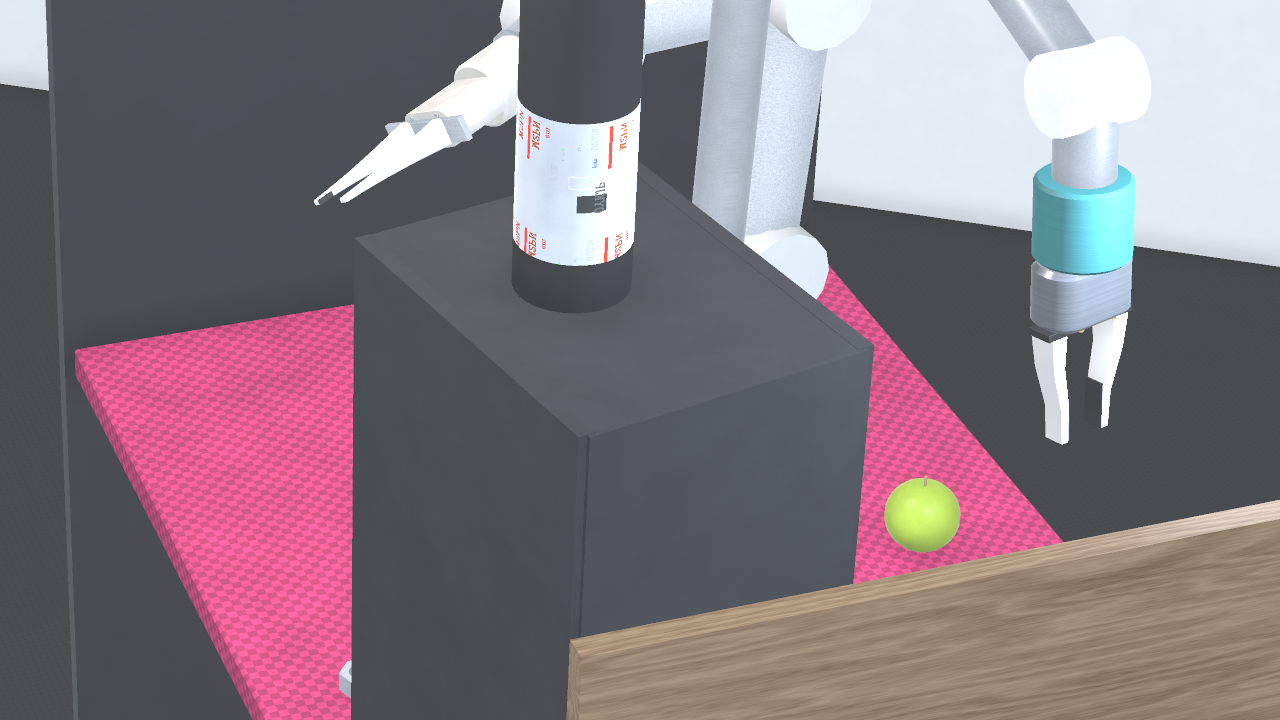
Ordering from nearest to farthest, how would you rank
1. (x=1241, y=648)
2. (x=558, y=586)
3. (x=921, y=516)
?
1. (x=1241, y=648)
2. (x=558, y=586)
3. (x=921, y=516)

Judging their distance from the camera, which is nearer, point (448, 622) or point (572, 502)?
point (572, 502)

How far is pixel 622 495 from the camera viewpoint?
274.6cm

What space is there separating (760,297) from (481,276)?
0.673ft

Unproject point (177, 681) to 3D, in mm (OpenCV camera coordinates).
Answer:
(-464, 323, 3945)

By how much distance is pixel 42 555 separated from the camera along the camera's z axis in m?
5.057

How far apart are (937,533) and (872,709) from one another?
939 millimetres

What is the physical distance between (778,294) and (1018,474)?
8.157ft

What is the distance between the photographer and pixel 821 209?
592.1 centimetres

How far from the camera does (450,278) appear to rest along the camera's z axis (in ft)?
9.438

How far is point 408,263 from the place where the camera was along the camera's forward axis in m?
2.892

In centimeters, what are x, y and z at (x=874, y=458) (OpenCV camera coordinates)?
(21.5, 9.0, 360.0)

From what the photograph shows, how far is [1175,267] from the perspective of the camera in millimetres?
5819

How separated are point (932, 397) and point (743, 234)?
40.2 centimetres

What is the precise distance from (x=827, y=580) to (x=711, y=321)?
0.724ft

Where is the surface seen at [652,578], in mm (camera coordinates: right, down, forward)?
(9, 156, 2803)

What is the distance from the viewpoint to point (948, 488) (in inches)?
136.49

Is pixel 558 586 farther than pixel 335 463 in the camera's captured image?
No

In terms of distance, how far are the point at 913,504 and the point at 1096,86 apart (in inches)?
27.94

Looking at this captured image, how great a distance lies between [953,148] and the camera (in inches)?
230.31

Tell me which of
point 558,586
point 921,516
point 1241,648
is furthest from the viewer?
point 921,516

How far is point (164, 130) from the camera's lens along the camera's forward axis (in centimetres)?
361.5

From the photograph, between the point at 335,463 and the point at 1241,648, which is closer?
the point at 1241,648
